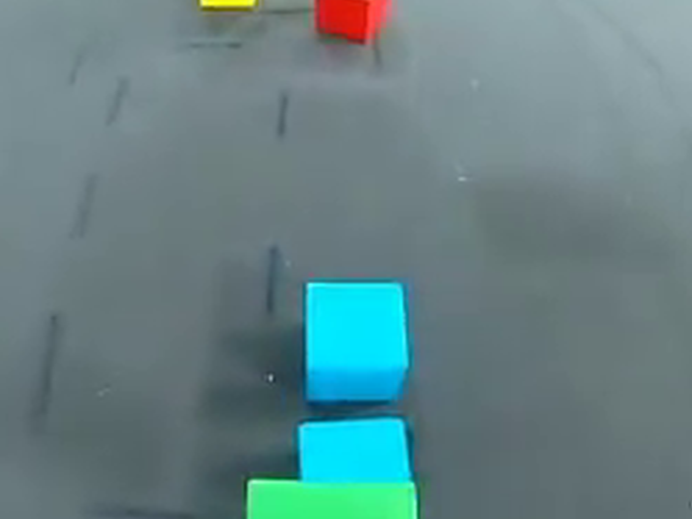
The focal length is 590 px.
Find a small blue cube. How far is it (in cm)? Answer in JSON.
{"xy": [354, 323], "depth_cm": 17.9}
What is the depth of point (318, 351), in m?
0.175
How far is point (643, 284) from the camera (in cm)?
22.3
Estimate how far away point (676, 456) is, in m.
0.190
